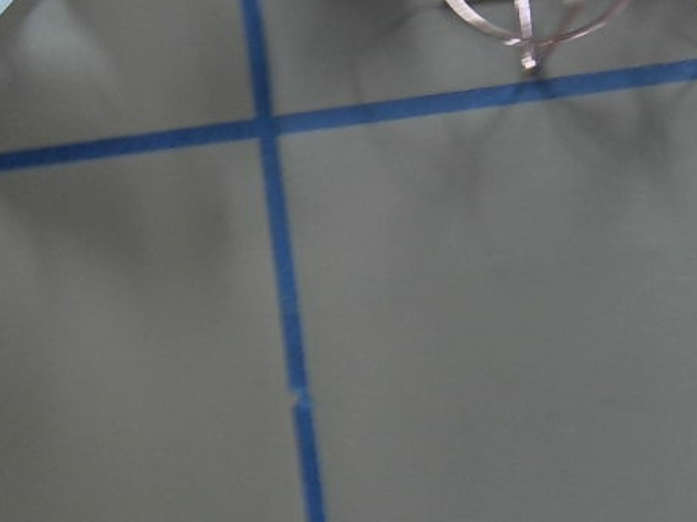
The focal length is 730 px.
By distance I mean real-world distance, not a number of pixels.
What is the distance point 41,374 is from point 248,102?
0.175m

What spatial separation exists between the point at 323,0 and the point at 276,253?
0.127 m

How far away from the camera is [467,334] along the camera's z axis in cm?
35.3

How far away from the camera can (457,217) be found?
1.153ft

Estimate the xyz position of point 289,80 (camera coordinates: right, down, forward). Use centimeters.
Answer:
(-2.9, -9.0, 35.8)

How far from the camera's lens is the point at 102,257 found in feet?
1.220

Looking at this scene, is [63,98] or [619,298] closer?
[619,298]

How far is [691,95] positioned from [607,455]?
0.177 metres

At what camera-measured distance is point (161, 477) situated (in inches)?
14.64

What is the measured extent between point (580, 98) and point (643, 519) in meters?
0.204

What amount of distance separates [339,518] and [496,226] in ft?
0.536

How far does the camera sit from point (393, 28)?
1.154ft

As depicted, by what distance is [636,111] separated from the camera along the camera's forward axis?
0.340 meters

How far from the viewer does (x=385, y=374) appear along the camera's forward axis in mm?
358

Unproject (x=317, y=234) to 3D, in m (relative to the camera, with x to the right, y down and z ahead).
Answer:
(-0.015, -0.013, 0.359)

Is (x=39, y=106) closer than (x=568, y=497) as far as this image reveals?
No

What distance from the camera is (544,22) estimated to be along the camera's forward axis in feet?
1.125

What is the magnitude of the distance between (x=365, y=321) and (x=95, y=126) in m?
0.168

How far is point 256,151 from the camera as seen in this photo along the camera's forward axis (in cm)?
36.1

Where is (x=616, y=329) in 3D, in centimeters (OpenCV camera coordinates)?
(12.8, 3.3, 34.5)
